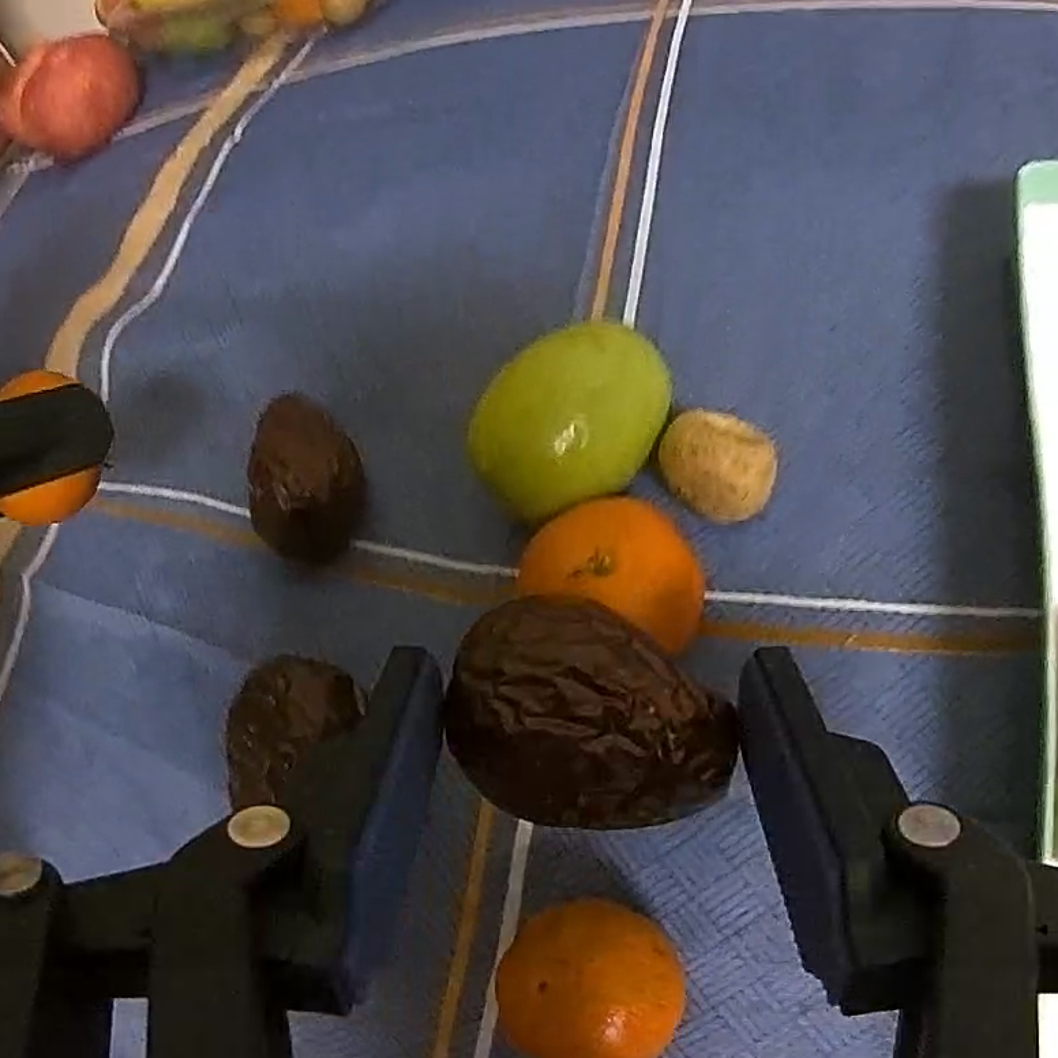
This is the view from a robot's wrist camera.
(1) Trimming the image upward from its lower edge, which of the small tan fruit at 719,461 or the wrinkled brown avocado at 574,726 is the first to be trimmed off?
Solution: the wrinkled brown avocado
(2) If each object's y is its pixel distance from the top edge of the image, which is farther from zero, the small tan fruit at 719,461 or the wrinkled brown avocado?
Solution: the wrinkled brown avocado
